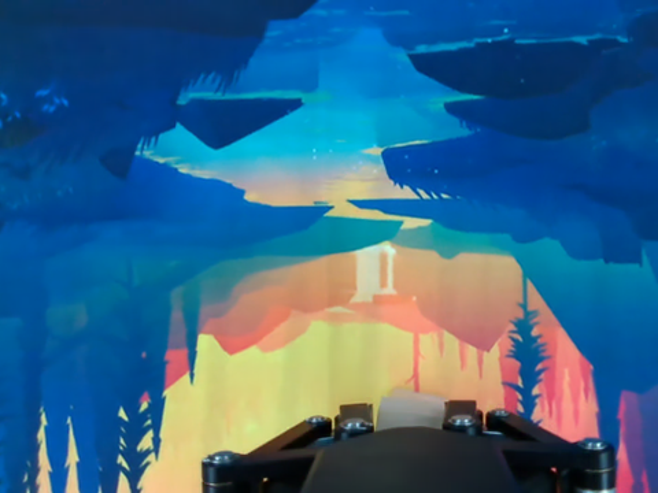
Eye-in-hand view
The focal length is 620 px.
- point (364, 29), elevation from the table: 0.00 meters
